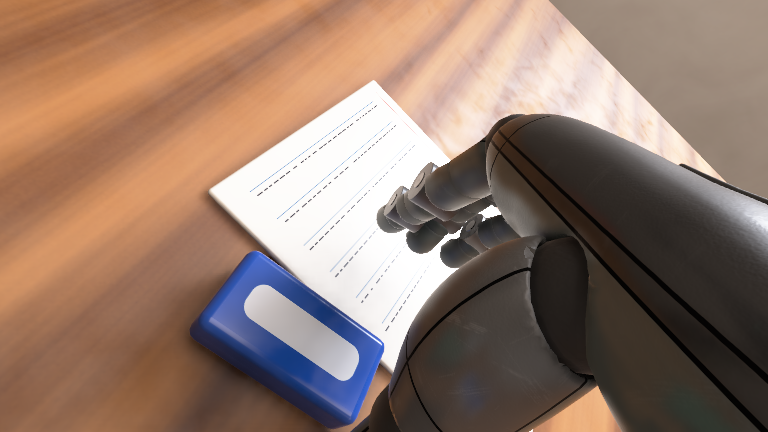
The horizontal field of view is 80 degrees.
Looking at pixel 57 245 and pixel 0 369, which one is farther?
pixel 57 245

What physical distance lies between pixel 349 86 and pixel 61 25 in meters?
0.181

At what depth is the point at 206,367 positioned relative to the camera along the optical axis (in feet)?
0.676

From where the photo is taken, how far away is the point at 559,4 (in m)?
1.984

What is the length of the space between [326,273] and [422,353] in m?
0.166

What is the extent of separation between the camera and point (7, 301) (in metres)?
0.178

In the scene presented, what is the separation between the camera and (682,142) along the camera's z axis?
0.766m

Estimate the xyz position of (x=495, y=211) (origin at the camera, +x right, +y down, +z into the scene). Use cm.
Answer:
(9.1, -0.4, 37.6)

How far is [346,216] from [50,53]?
17.6 cm

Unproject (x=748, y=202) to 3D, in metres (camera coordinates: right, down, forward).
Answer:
(0.058, -0.002, 0.074)

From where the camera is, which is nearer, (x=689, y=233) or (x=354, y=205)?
(x=689, y=233)

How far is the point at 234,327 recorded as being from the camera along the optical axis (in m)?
0.197

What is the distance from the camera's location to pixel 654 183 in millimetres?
82

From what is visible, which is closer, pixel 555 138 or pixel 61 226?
pixel 555 138

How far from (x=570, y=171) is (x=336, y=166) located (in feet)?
0.713

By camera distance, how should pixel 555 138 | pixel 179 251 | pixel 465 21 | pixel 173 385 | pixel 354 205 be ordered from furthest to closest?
pixel 465 21 → pixel 354 205 → pixel 179 251 → pixel 173 385 → pixel 555 138

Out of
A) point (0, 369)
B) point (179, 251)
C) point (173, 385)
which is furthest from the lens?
point (179, 251)

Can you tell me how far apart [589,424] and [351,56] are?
32.9 centimetres

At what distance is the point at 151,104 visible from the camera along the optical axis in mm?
252

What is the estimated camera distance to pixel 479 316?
0.291 feet

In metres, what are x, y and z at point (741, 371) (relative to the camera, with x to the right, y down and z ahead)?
(0.042, 0.018, 0.054)

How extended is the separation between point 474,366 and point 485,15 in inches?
21.86

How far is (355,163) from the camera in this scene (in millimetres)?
312
